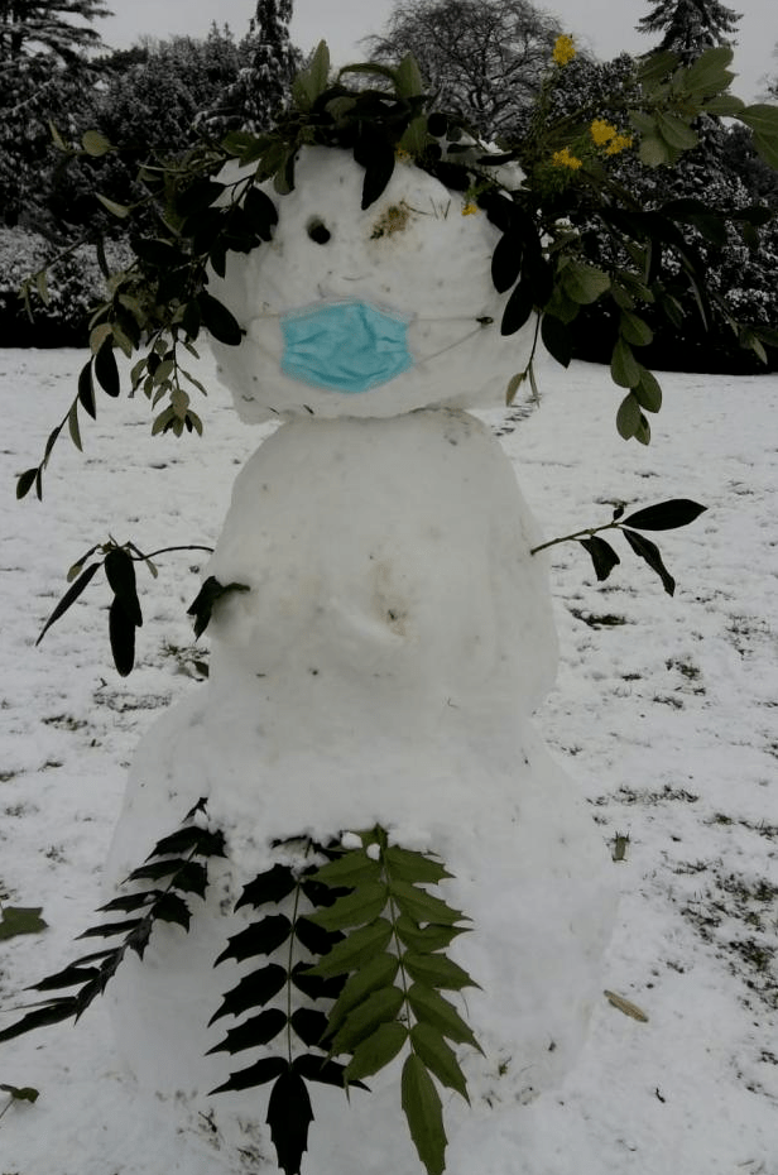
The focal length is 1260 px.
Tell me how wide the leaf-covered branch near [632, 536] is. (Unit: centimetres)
13

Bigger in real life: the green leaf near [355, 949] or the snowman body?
snowman body

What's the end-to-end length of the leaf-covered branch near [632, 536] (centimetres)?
24

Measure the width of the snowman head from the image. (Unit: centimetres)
41

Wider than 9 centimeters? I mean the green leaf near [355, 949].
No.

